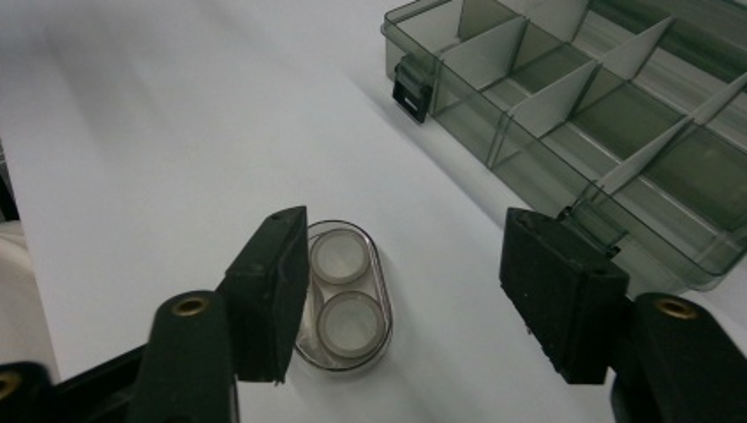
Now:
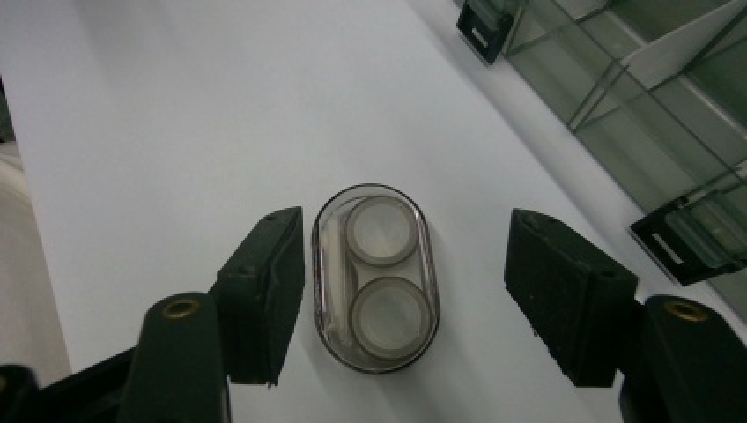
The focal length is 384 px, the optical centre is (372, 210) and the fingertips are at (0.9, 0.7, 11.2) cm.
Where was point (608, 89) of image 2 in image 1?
[505, 134]
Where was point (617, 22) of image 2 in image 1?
[515, 85]
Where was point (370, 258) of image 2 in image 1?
[331, 279]
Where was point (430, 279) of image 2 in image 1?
[382, 290]
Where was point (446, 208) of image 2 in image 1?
[393, 237]
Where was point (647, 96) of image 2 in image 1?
[538, 143]
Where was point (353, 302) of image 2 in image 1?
[319, 313]
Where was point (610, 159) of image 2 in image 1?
[521, 188]
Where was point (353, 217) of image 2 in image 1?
[316, 248]
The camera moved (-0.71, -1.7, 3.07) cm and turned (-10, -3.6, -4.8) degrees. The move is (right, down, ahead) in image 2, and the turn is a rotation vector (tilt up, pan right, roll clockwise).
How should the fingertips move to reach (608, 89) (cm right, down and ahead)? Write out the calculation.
In image 1: (505, 134)
Lens distortion: small
Corrected for the turn = (505, 134) rotated by (10, 3.6, 4.8) degrees = (550, 72)
Shift in x = 550 - 608 = -58 px
Pixels from centre = 550 - 372 = 178 px
Depth = (focal length * move right - pixels from centre * move ahead) / shift = (384 * (-0.71) - 178 * 3.07) / (-58) = (-272.64 - 546.46) / (-58) = -819.1 / (-58) = 14.1 cm
Right of the camera = (x - centre x) * depth / focal length = (608 - 372) * 14.1 / 384 = 8.7 cm
Down from the camera = (y - centre y) * depth / focal length = (89 - 210) * 14.1 / 384 = -4.4 cm
From the fingertips = (right, down, depth) - fingertips = (8.7, -4.4, 14.1) - (0.9, 0.7, 11.2) = (7.8, -5.1, 2.9) cm
Is that point where the fingertips would close? no
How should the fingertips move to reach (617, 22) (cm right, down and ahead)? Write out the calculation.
In image 1: (515, 85)
Lens distortion: small
Corrected for the turn = (515, 85) rotated by (10, 3.6, 4.8) degrees = (569, 16)
Shift in x = 569 - 617 = -48 px
Pixels from centre = 569 - 372 = 197 px
Depth = (focal length * move right - pixels from centre * move ahead) / shift = (384 * (-0.71) - 197 * 3.07) / (-48) = (-272.64 - 604.79) / (-48) = -877.43 / (-48) = 18.3 cm
Right of the camera ≈ 11.8 cm
Down from the camera ≈ -9.1 cm
From the fingertips = (right, down, depth) - fingertips = (11.8, -9.1, 18.3) - (0.9, 0.7, 11.2) = (10.9, -9.8, 7.1) cm
Is that point where the fingertips would close? no
